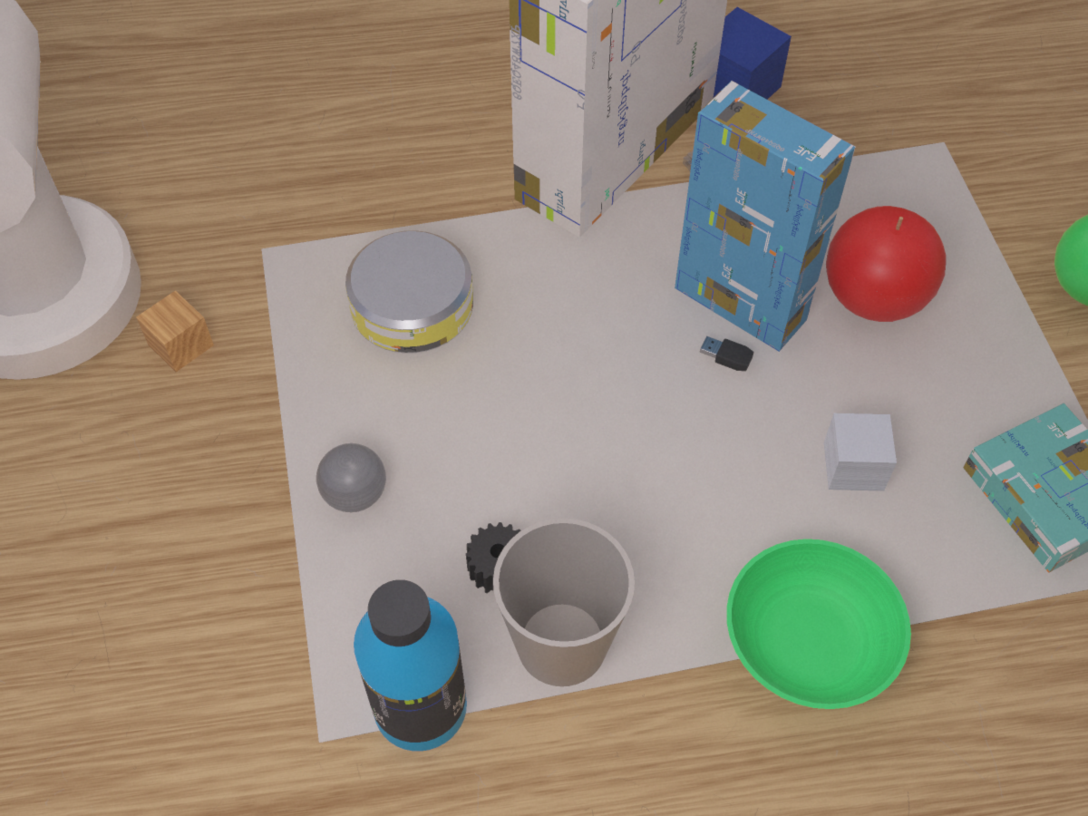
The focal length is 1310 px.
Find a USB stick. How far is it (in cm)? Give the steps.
Pixel: (728, 353)
Opposite edges: (703, 344), (750, 361)
Size in pixels = √((750 − 703)² + (361 − 344)²) = 50 px
Actual size ≈ 3.4 cm
Distance from the camera = focal length × actual size / size in pixels = 1310 × 3.4 / 50 = 89.1 cm
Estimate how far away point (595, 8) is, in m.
0.775
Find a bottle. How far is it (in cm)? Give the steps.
Pixel: (411, 666)
Opposite edges: (361, 679), (460, 651)
Size in pixels = √((460 − 361)² + (679 − 651)²) = 103 px
Actual size ≈ 5.1 cm
Distance from the camera = focal length × actual size / size in pixels = 1310 × 5.1 / 103 = 64.9 cm
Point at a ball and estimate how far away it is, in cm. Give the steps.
Pixel: (351, 478)
Opposite edges: (316, 477), (385, 477)
Size in pixels = 385 − 316 = 69 px
Actual size ≈ 4.1 cm
Distance from the camera = focal length × actual size / size in pixels = 1310 × 4.1 / 69 = 77.8 cm
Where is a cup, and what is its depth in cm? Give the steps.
Pixel: (563, 597)
Opposite edges: (523, 666), (591, 524)
Size in pixels = √((591 − 523)² + (666 − 524)²) = 157 px
Actual size ≈ 9.0 cm
Distance from the camera = focal length × actual size / size in pixels = 1310 × 9.0 / 157 = 75.1 cm
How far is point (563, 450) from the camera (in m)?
0.842
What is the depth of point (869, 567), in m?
0.765
